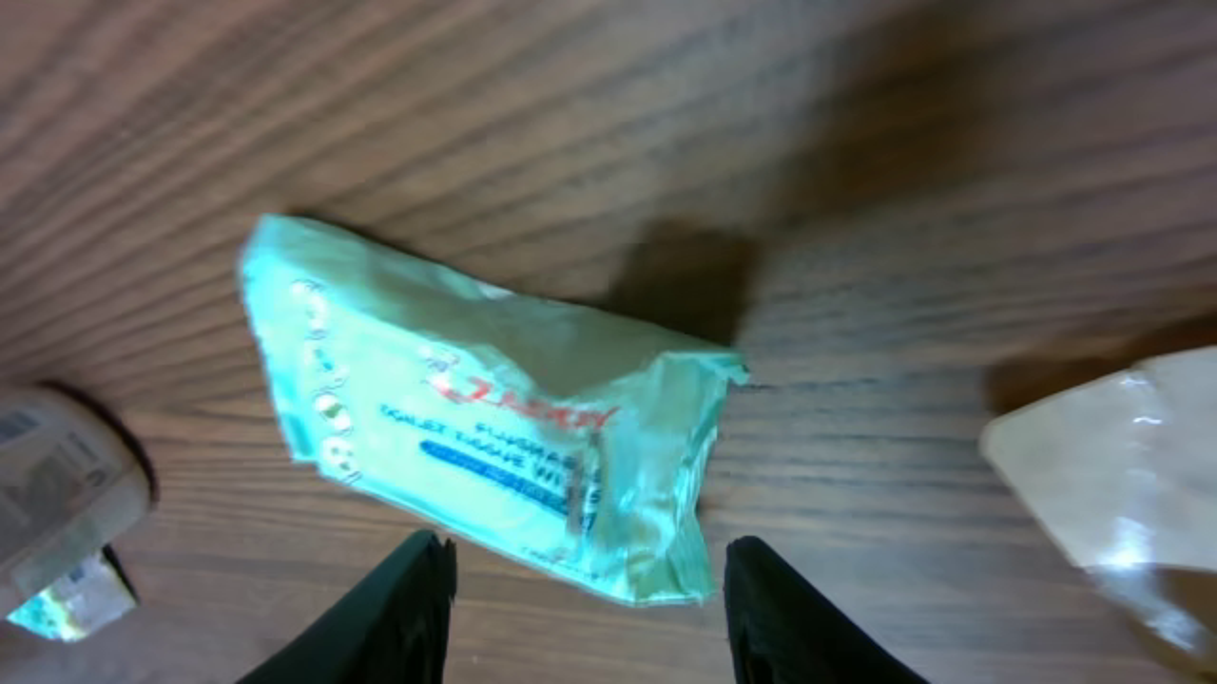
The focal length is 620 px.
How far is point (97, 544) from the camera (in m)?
0.23
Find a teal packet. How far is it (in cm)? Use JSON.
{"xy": [508, 409], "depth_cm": 12.4}
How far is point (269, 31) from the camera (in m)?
0.14
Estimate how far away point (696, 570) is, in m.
0.14
